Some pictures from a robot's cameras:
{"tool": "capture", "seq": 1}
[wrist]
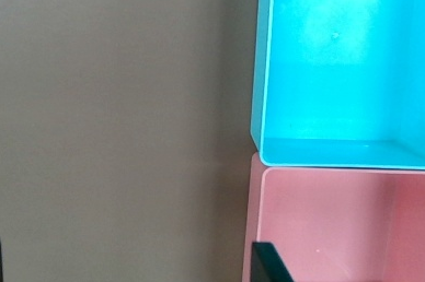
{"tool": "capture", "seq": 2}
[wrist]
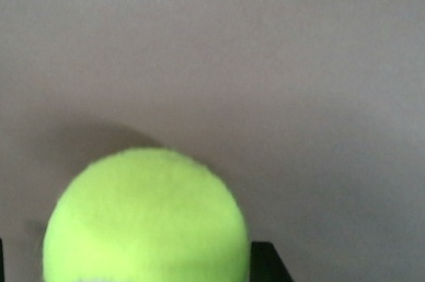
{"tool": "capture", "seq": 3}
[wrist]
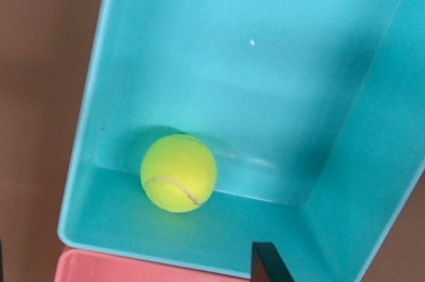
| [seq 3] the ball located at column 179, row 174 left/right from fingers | 30 mm to the right |
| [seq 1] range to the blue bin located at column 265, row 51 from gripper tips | 394 mm |
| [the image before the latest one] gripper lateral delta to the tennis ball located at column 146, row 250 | 7 mm to the right |
